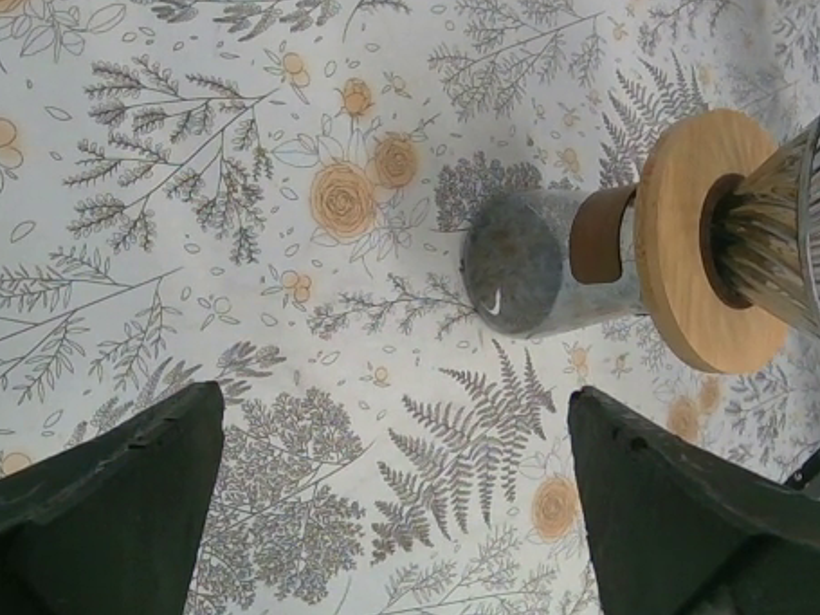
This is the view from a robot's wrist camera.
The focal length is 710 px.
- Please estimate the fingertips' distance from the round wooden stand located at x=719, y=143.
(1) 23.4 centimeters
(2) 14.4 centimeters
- 1
